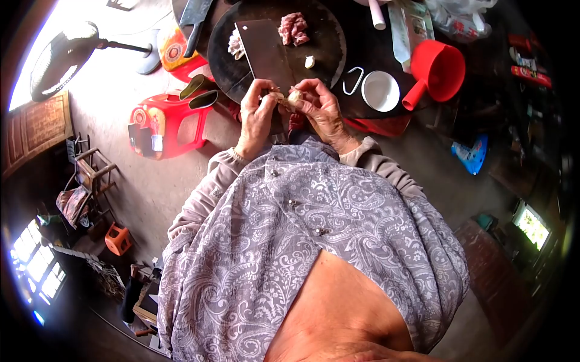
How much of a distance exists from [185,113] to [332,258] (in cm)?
97.4

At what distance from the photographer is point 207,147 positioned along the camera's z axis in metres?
1.276

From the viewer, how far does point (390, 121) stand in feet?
2.547

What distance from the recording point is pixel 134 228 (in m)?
1.609

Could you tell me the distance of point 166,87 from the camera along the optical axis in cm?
104.2

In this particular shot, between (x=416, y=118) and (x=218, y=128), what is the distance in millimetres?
1554

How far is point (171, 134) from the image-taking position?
81.6 centimetres

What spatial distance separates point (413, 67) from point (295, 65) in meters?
0.366

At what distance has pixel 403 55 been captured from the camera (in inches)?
15.70

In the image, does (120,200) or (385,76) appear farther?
(120,200)

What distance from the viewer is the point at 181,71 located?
72.3 centimetres

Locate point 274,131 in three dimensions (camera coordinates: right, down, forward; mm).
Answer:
(-24, -85, 338)

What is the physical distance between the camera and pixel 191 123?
1.189 metres

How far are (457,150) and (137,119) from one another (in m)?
2.446

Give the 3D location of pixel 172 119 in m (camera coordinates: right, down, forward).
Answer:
(-0.585, -0.298, 0.785)

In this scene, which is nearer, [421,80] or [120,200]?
[421,80]

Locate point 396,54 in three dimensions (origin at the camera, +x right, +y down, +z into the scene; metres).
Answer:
(0.347, -0.392, 0.416)

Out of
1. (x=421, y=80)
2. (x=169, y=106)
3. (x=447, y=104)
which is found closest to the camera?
(x=421, y=80)

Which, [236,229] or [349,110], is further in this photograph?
[349,110]

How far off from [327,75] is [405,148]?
1307 mm

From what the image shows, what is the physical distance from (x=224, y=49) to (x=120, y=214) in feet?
7.712

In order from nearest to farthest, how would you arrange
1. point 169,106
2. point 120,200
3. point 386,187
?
point 386,187
point 169,106
point 120,200

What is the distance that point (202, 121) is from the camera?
1067mm
